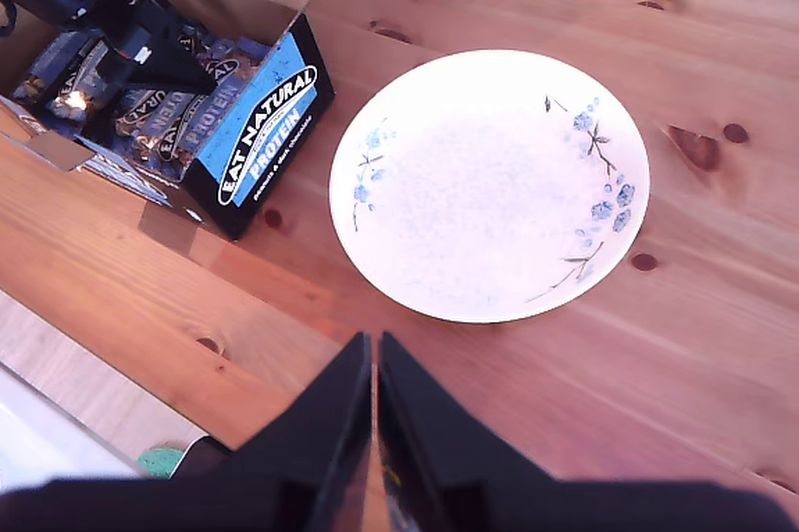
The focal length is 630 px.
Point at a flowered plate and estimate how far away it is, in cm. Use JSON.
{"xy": [491, 178], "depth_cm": 41.9}
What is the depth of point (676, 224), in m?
0.39
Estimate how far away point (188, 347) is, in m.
0.42
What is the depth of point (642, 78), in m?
0.44
